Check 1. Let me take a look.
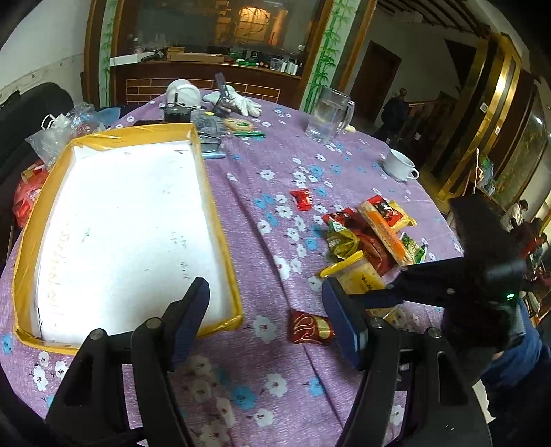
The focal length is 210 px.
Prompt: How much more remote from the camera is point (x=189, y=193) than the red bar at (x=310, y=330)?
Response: roughly 9.1cm

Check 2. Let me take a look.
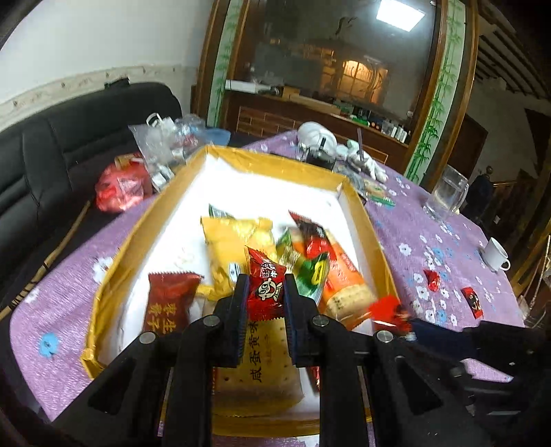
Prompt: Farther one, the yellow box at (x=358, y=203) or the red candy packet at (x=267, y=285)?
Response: the yellow box

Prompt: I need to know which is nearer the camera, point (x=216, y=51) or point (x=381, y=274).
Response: point (x=381, y=274)

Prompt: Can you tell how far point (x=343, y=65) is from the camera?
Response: roughly 102.2cm

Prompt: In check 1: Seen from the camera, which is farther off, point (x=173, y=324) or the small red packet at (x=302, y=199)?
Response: the small red packet at (x=302, y=199)

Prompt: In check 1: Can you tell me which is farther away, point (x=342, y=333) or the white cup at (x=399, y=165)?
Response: the white cup at (x=399, y=165)

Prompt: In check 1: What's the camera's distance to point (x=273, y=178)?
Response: roughly 34.3cm

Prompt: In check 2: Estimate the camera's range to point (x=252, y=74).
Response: roughly 126.0cm

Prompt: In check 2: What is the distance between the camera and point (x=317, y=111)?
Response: roughly 106.1cm

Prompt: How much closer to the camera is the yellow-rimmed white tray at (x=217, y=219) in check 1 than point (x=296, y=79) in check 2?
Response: 99.8cm

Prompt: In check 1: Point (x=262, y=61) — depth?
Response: roughly 103.6cm

